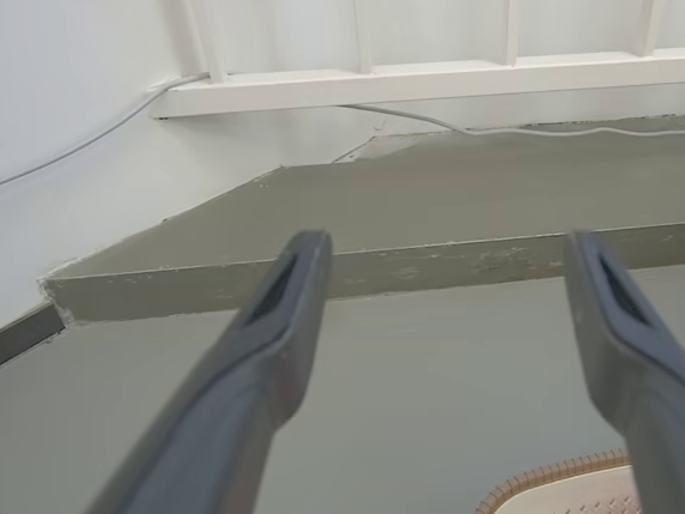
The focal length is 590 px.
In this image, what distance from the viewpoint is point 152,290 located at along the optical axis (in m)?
0.787

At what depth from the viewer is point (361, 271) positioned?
0.768 meters

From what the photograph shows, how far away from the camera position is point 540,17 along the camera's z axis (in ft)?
3.050

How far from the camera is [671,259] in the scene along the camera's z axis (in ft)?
2.482

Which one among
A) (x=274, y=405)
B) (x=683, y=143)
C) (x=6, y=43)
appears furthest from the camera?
(x=683, y=143)

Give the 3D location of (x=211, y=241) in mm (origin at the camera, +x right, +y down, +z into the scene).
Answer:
(-170, -22, 806)

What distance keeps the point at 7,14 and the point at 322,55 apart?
43.7 centimetres

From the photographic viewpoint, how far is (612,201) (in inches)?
30.61

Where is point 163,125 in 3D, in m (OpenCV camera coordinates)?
(-0.230, -0.173, 0.790)

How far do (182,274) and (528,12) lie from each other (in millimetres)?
682

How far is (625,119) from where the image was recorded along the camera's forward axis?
981mm

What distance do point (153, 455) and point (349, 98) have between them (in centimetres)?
72.8

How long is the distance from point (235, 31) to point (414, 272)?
409 mm

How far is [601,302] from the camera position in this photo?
8.8 centimetres

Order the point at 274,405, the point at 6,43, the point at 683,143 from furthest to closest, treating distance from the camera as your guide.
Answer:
the point at 683,143, the point at 6,43, the point at 274,405

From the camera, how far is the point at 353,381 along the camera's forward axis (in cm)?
68.5

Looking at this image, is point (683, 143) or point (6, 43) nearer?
point (6, 43)

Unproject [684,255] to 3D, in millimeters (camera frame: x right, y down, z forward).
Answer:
(469, 0, 752)

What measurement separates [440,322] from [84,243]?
1.514 feet

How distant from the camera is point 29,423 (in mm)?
703

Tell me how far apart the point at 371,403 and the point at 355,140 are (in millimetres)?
514

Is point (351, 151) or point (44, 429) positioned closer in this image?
point (44, 429)
